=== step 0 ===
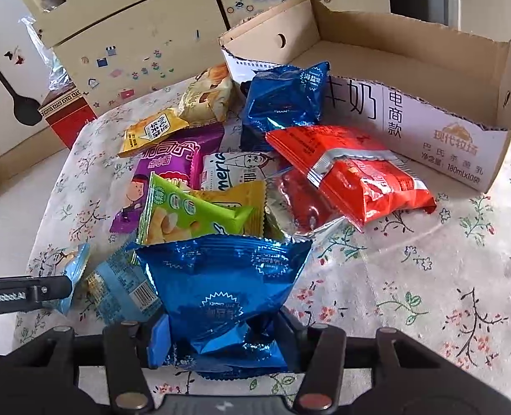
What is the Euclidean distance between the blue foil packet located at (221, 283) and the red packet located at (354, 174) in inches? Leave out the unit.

3.7

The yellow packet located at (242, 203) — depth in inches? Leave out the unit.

8.1

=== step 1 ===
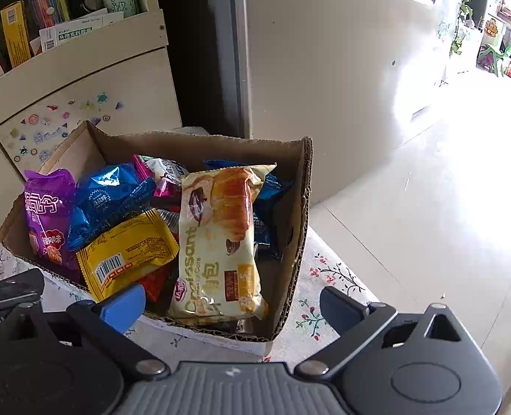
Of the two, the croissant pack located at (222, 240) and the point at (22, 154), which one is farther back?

point at (22, 154)

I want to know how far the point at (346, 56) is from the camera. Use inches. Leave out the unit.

15.1

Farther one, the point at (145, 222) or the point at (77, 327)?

point at (145, 222)

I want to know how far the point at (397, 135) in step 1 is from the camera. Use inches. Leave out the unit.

28.0

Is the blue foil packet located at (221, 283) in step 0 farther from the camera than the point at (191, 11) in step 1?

no

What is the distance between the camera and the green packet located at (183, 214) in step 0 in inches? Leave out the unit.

7.9

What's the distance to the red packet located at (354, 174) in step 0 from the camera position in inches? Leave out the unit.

6.5

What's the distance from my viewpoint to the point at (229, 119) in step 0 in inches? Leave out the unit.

13.4

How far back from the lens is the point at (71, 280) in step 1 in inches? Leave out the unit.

8.2

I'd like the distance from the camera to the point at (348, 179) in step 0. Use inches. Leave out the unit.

6.6

